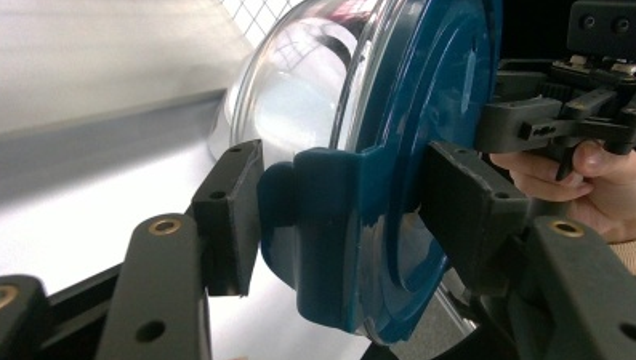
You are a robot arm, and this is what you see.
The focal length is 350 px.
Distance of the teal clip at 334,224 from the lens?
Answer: ~9.3 cm
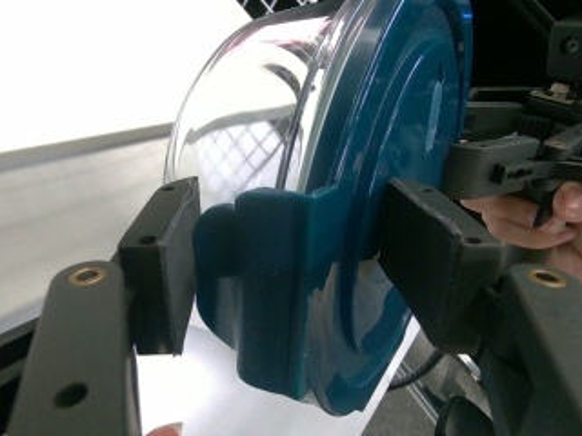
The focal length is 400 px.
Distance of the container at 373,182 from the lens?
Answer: ~10.4 cm
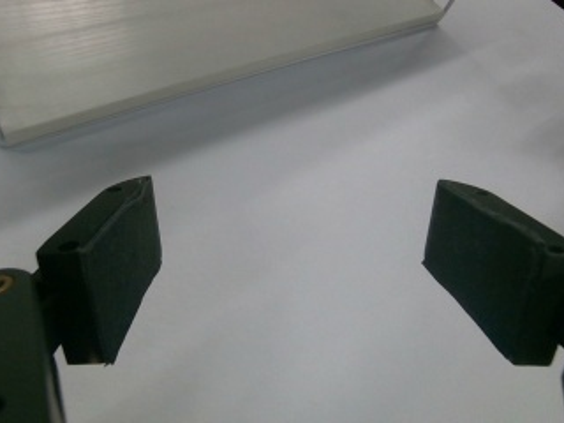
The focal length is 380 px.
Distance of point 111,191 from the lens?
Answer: ~9.5 cm
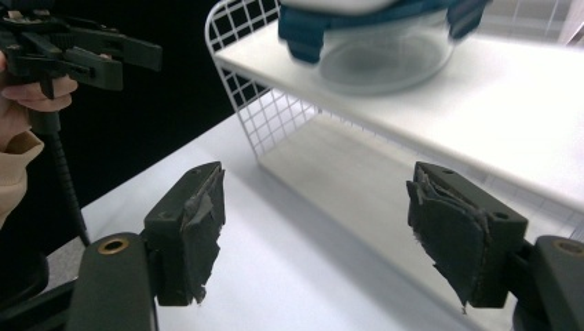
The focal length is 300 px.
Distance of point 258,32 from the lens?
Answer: ~39.5 cm
